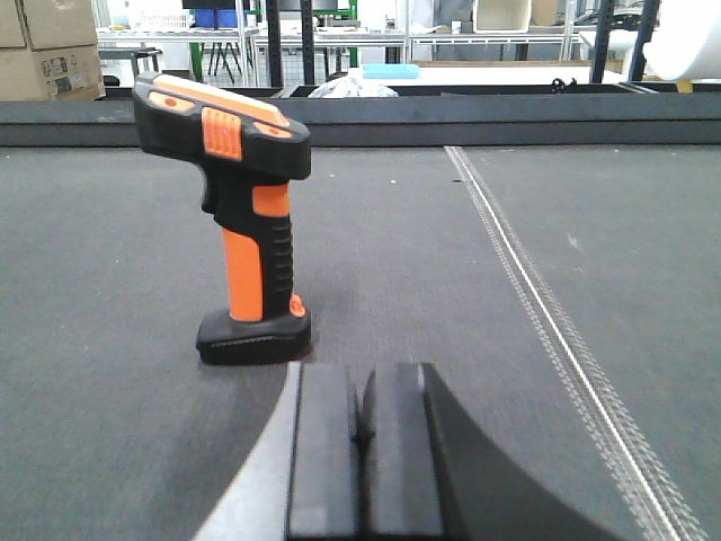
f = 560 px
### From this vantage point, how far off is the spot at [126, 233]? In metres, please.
0.62 metres.

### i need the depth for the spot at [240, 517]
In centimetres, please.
8 centimetres.

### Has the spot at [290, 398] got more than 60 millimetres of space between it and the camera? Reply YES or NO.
YES.

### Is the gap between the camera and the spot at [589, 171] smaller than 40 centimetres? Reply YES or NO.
NO.

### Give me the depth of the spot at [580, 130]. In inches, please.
37 inches.

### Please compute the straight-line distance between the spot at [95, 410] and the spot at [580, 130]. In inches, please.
34 inches.

